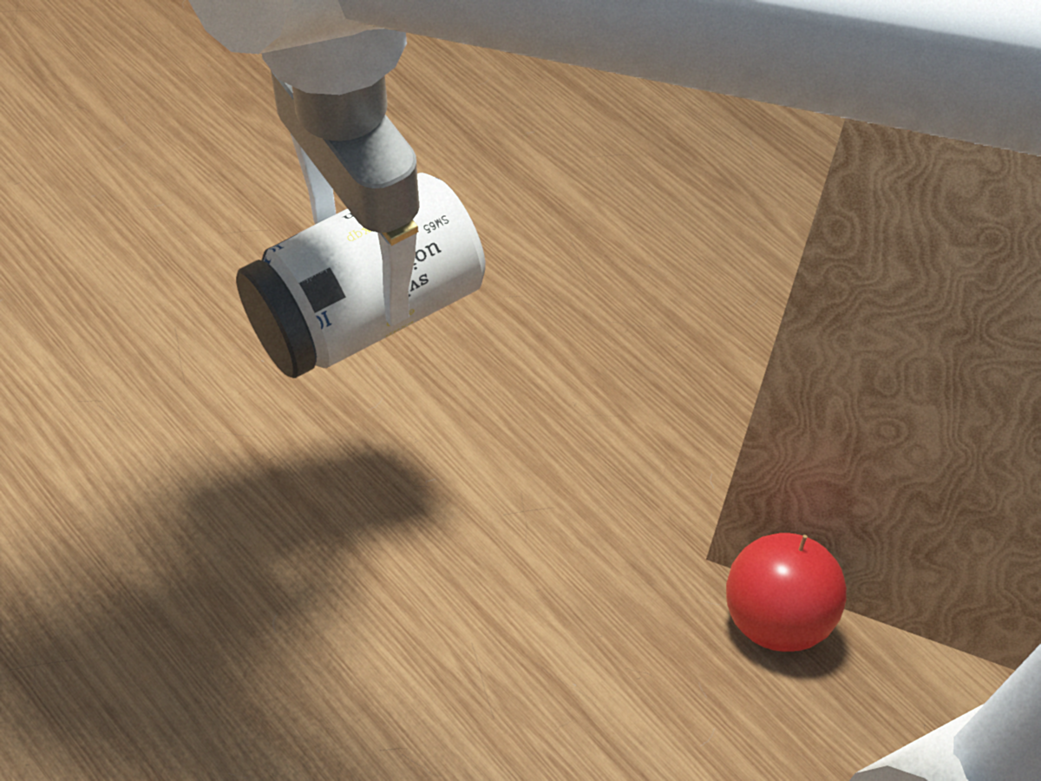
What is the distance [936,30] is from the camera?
0.884m

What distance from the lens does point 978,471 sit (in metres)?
1.365

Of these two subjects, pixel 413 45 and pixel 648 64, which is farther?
pixel 413 45

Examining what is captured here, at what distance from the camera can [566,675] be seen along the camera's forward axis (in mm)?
1342

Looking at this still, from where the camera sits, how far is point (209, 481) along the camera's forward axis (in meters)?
1.419

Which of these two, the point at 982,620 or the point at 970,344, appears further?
the point at 982,620

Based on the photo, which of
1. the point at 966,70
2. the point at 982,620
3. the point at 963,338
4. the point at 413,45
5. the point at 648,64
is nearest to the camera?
the point at 966,70

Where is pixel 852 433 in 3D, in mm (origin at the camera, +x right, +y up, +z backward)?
(192, -25, -1378)

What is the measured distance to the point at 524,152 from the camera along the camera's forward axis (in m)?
1.824

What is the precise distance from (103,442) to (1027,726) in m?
0.645

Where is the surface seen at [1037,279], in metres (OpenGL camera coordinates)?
(0.281, 0.060, -1.294)

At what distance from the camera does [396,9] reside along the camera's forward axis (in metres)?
1.050

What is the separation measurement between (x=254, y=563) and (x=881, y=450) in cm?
36.7

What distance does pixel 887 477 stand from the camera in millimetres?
1385

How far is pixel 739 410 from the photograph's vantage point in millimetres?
1595

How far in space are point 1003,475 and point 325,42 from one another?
19.29 inches

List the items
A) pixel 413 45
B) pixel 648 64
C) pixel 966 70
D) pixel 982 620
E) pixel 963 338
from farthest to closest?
pixel 413 45 → pixel 982 620 → pixel 963 338 → pixel 648 64 → pixel 966 70

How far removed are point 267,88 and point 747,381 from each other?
0.460 m

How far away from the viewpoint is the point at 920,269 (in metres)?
1.312

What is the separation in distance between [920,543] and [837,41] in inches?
21.72

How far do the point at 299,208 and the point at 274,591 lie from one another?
0.419 metres

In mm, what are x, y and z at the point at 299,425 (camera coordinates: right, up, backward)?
(-137, -22, -1482)
